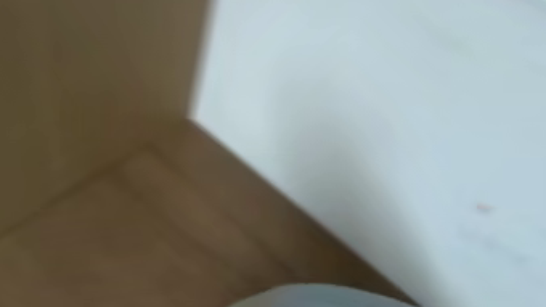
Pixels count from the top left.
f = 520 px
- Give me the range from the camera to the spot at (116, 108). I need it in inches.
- roughly 22.1 inches
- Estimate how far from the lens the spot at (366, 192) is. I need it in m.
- roughly 0.584 metres
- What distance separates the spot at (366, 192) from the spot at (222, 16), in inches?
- roughly 10.0 inches
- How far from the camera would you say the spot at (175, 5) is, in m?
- roughly 0.536 metres
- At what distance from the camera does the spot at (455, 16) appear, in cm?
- roughly 43.5 centimetres
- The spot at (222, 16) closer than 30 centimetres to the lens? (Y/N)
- N
